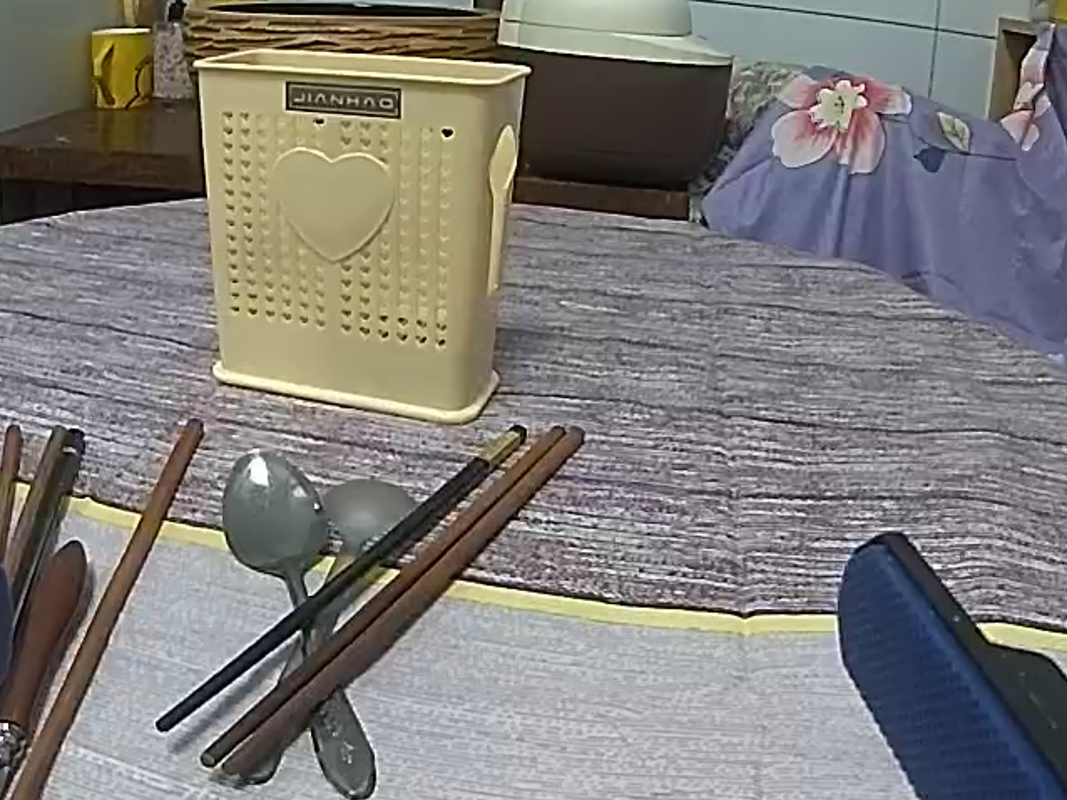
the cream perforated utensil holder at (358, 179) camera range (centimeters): 44
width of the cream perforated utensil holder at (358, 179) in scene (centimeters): 14
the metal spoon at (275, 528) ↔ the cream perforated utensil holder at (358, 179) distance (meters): 0.16
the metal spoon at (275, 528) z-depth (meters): 0.35
